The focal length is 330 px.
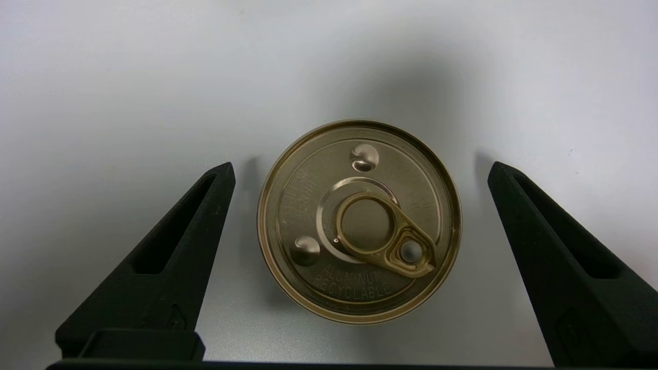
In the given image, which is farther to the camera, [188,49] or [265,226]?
[188,49]

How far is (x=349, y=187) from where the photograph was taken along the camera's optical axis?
4.49 inches

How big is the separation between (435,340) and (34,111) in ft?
0.676

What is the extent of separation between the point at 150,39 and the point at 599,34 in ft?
0.705

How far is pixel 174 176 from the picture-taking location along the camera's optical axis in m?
0.147

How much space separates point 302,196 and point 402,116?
68mm

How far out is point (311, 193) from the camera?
0.372 ft

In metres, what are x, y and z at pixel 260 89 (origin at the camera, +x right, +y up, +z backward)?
(-0.032, 0.045, -0.153)

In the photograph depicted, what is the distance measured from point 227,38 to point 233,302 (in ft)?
0.394

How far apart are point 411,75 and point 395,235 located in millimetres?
82

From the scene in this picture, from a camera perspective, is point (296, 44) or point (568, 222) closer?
point (568, 222)

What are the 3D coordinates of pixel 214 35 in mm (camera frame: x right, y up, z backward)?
(-55, 71, -155)

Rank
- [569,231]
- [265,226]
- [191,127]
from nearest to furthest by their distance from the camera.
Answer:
[569,231] → [265,226] → [191,127]

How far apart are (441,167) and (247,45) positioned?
4.16 inches

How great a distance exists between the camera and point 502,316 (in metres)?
0.144

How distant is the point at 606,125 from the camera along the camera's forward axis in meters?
0.155

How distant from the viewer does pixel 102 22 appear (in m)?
0.155

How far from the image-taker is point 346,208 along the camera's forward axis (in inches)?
4.44

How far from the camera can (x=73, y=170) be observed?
0.147 m

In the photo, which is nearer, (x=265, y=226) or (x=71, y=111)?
(x=265, y=226)

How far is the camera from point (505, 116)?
154 millimetres

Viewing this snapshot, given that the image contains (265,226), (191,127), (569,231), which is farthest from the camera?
(191,127)

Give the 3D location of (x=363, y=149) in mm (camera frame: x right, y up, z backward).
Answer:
(11, 13, -115)
